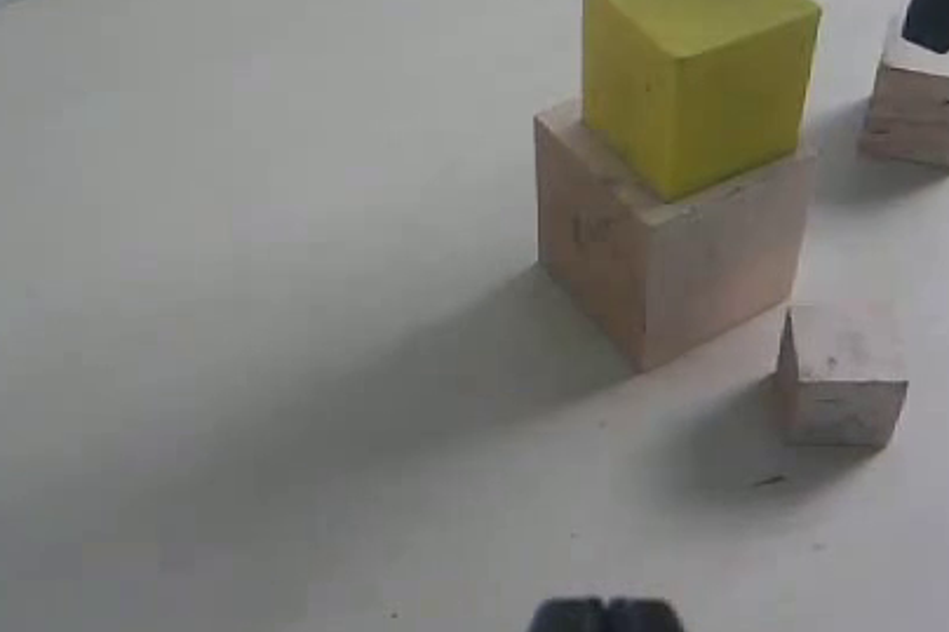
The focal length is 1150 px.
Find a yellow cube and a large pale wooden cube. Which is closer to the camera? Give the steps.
Yellow cube: pixel (698, 41), depth ≈ 37.8 cm
Large pale wooden cube: pixel (668, 276), depth ≈ 43.5 cm
Comparison: 37.8 < 43.5
Closer to the camera: yellow cube
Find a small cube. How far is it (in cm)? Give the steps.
Location: (839, 377)
Edge pixels: (839, 446), (845, 310)
Size in the image = √((845 − 839)² + (446 − 310)²) = 136 px
Actual size ≈ 5.2 cm
Depth = focal length × actual size ÷ size in the image = 1150 × 5.2 ÷ 136 = 44.0 cm
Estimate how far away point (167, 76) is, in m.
0.597
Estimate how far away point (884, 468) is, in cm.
44.0
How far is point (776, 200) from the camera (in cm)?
44.4
